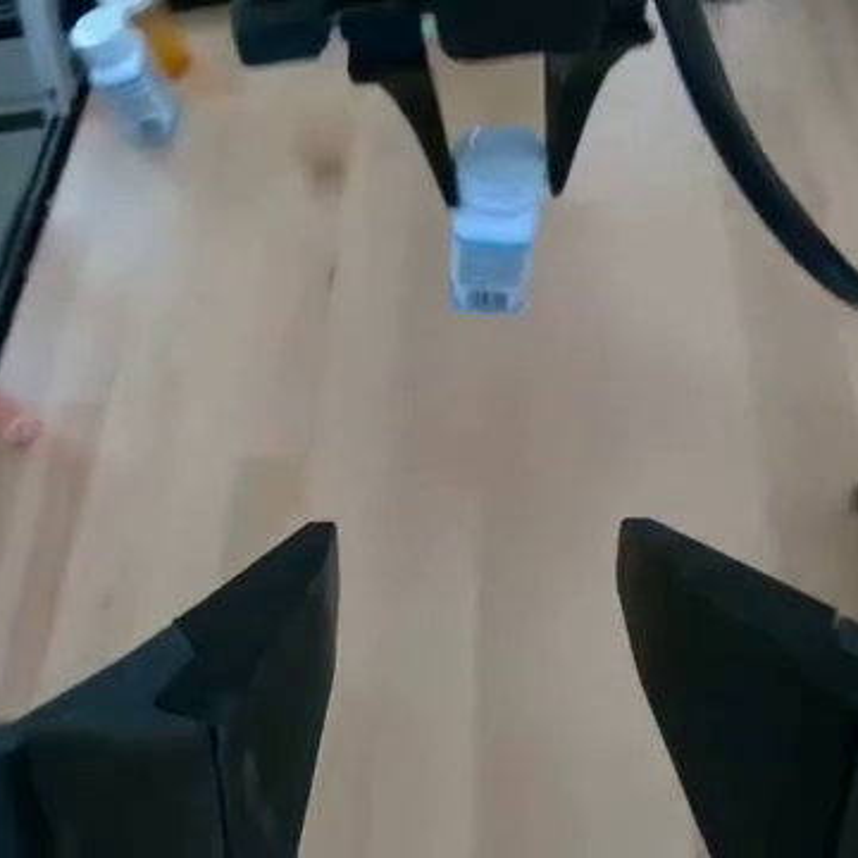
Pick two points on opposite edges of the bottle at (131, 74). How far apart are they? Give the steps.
Real size ≈ 4.4 cm
Edge pixels: (99, 92), (153, 62)
Size in the image = √((153 − 99)² + (92 − 62)²) = 62 px
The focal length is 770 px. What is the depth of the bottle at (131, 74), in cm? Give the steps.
Depth = focal length × real size ÷ size in the image = 770 × 4.4 ÷ 62 = 54.6 cm
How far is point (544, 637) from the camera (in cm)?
36.7
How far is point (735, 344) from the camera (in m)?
0.414
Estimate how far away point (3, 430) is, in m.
0.476
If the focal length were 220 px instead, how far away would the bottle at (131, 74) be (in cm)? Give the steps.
Depth = focal length × real size ÷ size in the image = 220 × 4.4 ÷ 62 = 15.6 cm
